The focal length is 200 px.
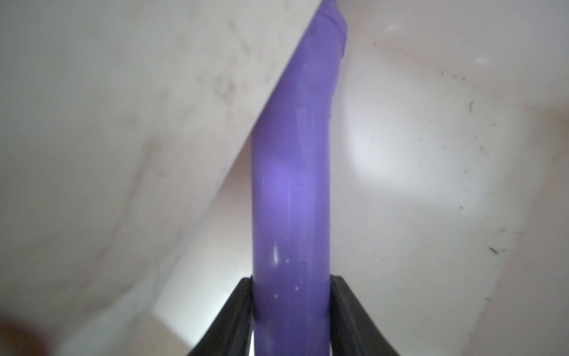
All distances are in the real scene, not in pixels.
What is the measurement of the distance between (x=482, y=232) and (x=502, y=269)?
0.017 meters

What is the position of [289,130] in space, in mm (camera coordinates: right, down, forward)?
(2, -16, 75)

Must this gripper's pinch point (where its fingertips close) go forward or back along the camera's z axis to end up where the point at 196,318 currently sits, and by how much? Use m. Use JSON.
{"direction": "forward", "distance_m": 0.021}

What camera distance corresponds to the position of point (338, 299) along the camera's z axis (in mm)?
80

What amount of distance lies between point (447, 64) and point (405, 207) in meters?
0.069

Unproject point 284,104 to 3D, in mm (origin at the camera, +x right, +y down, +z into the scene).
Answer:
(-1, -25, 75)

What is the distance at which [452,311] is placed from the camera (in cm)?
9.6

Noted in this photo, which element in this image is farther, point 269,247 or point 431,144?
point 431,144

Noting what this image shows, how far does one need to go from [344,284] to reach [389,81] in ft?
0.320

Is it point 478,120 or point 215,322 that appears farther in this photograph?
point 478,120

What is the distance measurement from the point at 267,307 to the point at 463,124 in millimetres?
121

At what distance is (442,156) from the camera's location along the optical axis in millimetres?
100

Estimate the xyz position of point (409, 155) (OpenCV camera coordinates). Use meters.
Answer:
(0.064, -0.010, 0.103)

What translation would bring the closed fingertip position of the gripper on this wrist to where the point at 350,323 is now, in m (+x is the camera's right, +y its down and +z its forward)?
(0.022, -0.004, -0.027)

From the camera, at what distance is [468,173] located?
0.322 ft

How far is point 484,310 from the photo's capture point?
0.305 feet

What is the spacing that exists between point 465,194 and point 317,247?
8.2cm

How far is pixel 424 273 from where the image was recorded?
0.324ft

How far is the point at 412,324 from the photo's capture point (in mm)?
98

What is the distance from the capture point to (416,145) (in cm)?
10.3

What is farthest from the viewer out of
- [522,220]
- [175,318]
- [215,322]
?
[175,318]

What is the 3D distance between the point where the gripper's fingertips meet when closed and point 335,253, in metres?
0.031

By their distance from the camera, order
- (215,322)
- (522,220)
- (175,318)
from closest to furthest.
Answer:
(215,322) → (522,220) → (175,318)

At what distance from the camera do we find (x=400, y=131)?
4.10 inches

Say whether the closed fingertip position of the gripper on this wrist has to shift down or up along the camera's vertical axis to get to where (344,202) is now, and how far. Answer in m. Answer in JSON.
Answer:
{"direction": "up", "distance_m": 0.038}

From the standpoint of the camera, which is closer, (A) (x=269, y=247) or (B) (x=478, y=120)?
(A) (x=269, y=247)

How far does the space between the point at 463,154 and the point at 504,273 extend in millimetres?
54
